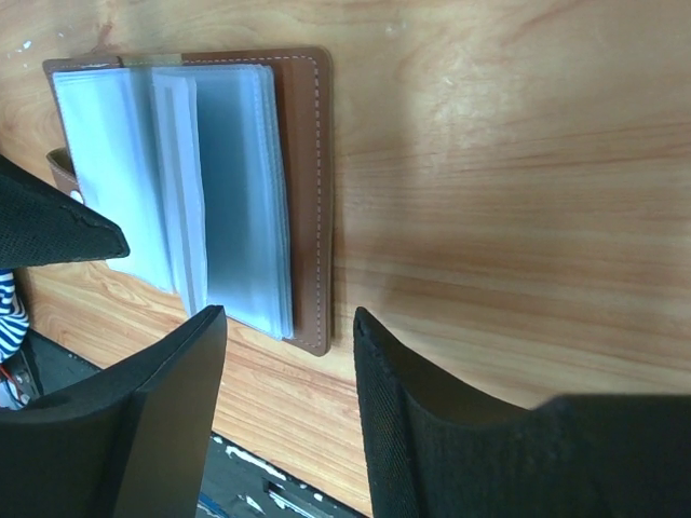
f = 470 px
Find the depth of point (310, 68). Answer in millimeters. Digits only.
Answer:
136
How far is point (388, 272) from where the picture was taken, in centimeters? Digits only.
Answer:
14.8
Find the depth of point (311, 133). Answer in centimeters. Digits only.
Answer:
14.2
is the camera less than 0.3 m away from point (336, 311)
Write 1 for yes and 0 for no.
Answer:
1
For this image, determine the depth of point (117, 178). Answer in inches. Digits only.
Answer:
7.7
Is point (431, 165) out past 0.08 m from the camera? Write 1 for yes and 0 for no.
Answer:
1
